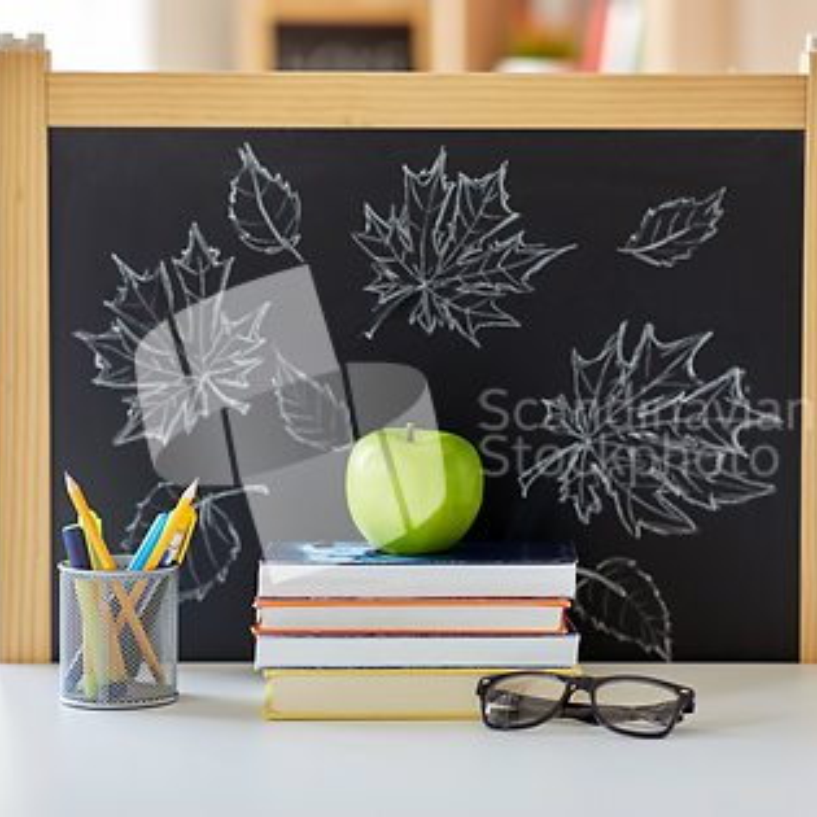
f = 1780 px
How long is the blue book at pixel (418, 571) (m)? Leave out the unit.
0.21
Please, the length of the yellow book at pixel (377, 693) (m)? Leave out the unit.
0.20
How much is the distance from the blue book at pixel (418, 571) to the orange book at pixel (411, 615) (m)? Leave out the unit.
0.03
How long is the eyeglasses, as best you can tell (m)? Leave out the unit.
0.14
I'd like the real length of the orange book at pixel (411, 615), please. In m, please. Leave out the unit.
0.20
